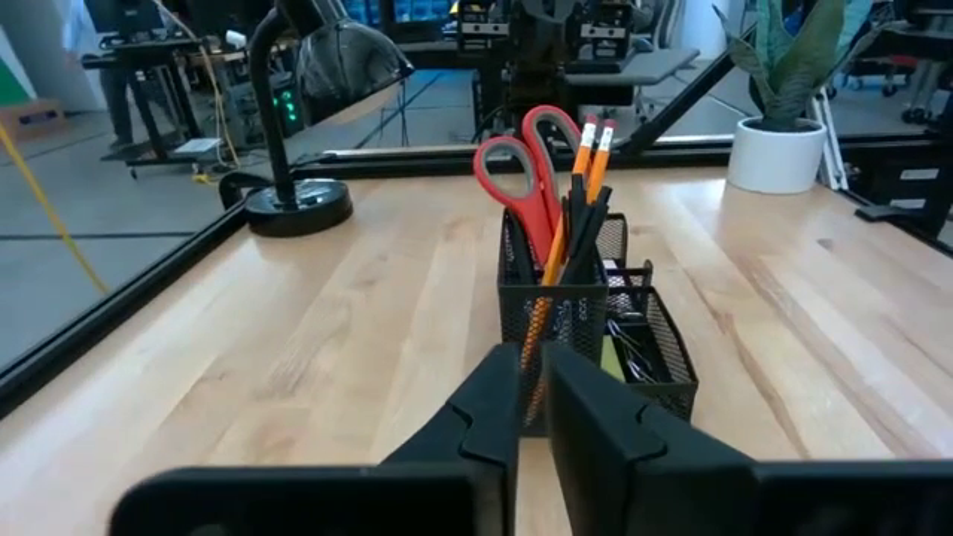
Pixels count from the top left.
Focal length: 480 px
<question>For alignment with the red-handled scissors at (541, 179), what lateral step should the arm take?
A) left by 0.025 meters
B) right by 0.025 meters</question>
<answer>B) right by 0.025 meters</answer>
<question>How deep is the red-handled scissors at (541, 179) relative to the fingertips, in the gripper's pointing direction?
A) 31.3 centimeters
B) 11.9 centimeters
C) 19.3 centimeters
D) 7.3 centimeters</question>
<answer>C) 19.3 centimeters</answer>
